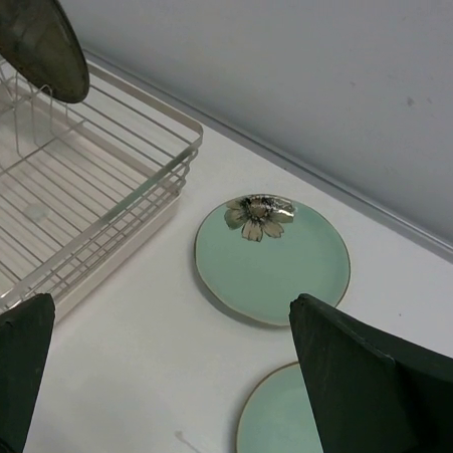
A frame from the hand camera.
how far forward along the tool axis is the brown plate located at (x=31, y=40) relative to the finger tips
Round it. 0.39 m
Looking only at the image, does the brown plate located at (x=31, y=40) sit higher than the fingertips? yes
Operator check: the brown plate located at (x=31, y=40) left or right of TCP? left
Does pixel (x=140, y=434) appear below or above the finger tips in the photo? below
